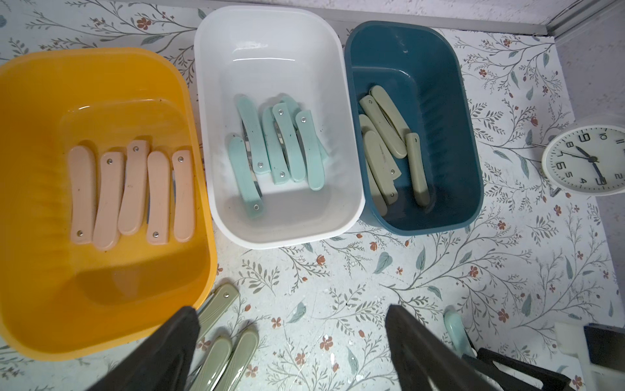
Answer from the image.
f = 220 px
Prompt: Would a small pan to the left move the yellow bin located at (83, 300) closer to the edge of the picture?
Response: no

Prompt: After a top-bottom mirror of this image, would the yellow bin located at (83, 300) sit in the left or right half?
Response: left

